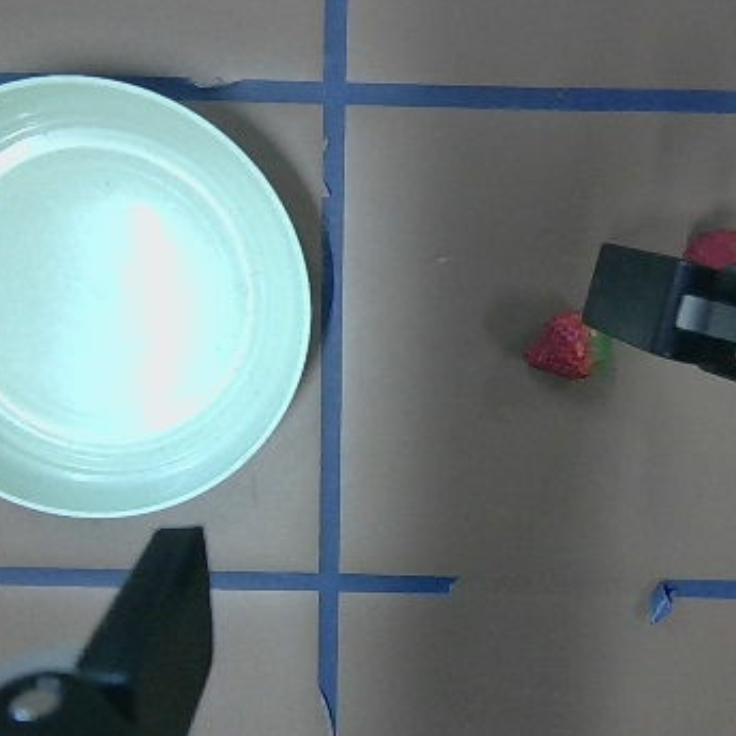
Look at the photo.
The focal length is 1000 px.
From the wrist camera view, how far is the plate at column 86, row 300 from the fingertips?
around 0.339 m

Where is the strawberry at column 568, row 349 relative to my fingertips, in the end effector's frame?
right 0.040 m, down 0.035 m, forward 0.276 m

